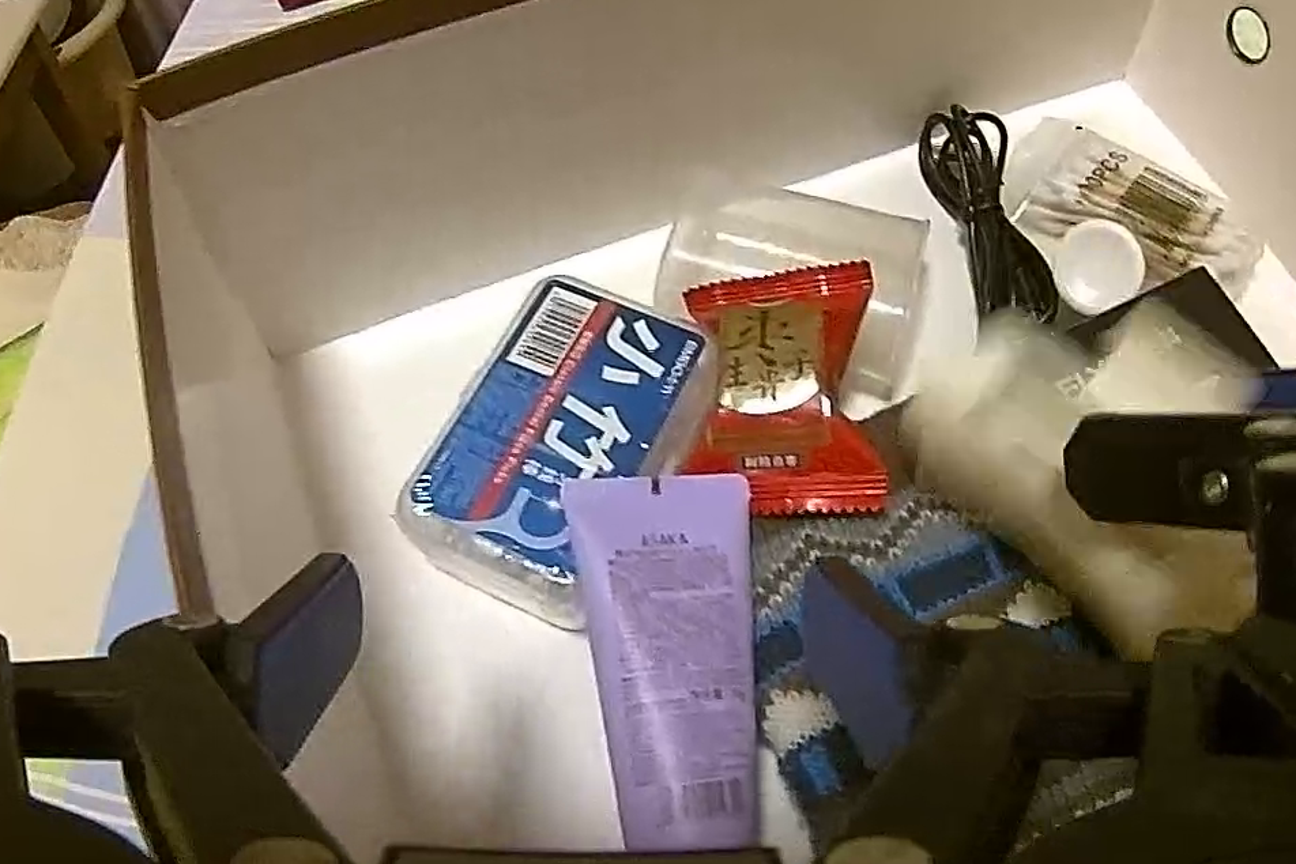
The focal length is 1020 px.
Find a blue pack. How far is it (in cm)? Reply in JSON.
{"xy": [590, 388], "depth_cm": 25.5}
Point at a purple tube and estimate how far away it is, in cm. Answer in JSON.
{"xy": [665, 547], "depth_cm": 22.6}
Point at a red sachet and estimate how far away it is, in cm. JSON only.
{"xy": [786, 332], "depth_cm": 24.9}
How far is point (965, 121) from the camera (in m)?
0.319
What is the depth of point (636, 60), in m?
0.260
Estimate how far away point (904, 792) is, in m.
0.069
